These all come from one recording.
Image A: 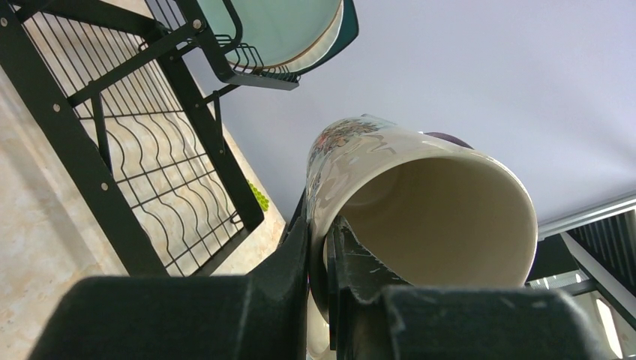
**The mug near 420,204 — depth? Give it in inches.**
8 inches.

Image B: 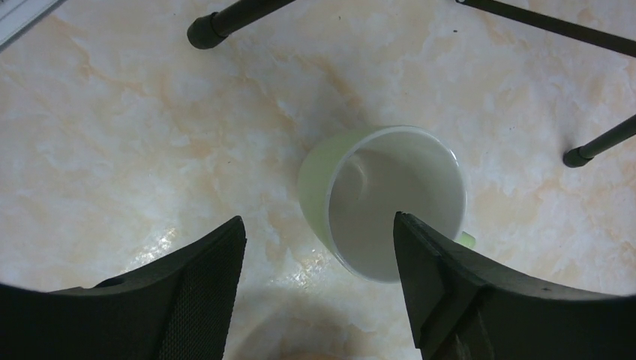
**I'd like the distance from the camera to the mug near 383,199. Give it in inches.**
10 inches.

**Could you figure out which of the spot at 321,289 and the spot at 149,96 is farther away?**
The spot at 321,289.

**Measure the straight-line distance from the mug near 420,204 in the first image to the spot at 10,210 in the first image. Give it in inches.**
15 inches.

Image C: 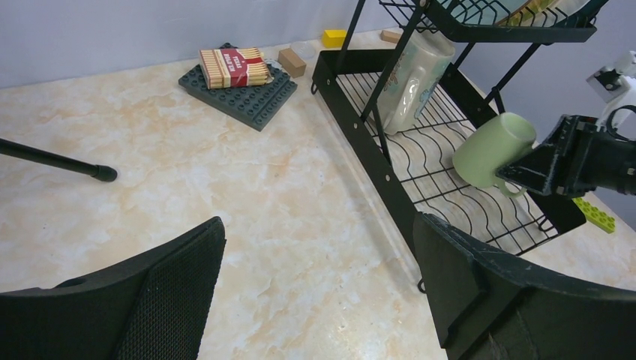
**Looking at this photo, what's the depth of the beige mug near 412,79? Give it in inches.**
18 inches.

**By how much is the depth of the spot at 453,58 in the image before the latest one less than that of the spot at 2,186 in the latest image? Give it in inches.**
3 inches.

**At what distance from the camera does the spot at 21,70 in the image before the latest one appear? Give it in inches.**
8 inches.

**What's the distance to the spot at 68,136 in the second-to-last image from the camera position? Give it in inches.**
8 inches.

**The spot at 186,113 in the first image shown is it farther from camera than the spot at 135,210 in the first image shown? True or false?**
True.

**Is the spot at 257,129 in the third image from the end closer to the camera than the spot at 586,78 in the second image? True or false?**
False.

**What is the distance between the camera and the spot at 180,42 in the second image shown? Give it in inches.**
8 inches.

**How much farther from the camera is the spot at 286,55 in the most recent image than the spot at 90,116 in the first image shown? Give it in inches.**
6 inches.

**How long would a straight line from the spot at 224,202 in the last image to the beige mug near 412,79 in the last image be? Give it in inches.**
12 inches.

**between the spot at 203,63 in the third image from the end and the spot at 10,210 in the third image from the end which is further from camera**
The spot at 203,63 in the third image from the end.

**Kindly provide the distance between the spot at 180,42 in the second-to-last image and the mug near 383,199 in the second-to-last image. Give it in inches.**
7 inches.

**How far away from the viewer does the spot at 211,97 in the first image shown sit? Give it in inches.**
23 inches.

